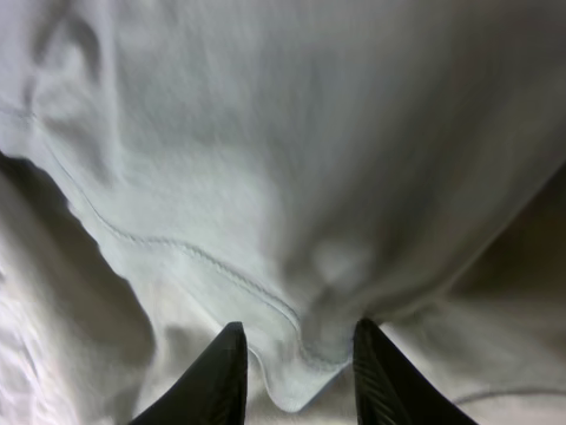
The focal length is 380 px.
Input: Please state the horizontal and vertical adjustment that aligns the gripper's axis with the cloth at column 294, row 149. (Unit: inches)
Output: left 0; up 2
